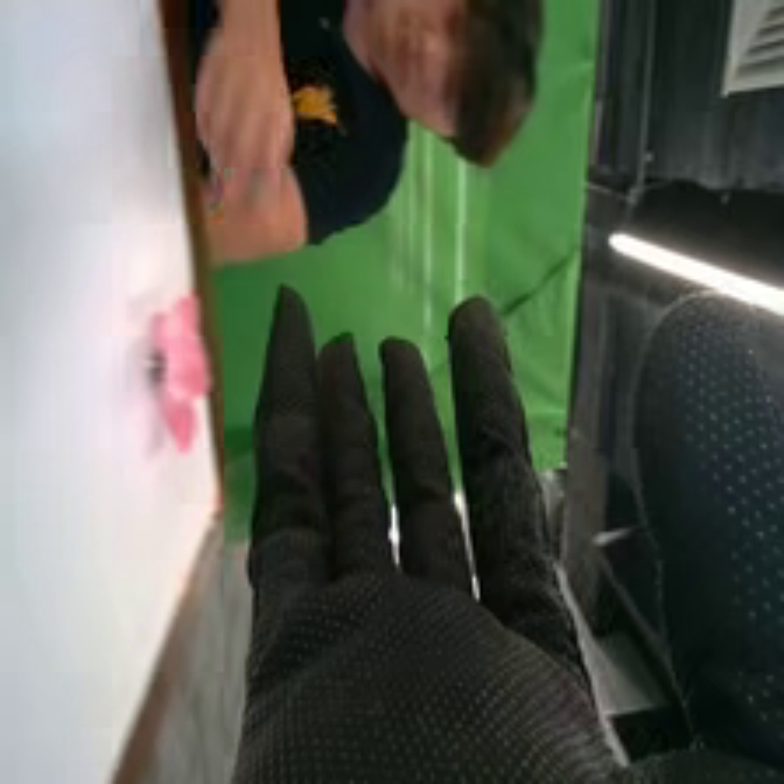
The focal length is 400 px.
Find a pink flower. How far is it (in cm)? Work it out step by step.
Location: (180, 365)
Edge pixels: (155, 377), (207, 372)
Size in pixels = sqrt((207 - 155)^2 + (377 - 372)^2) = 52 px
Actual size: about 4.2 cm
Distance = focal length * actual size / size in pixels = 400 * 4.2 / 52 = 32.3 cm
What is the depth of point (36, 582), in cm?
20.7
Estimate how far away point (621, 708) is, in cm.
273.0
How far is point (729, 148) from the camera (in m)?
1.830
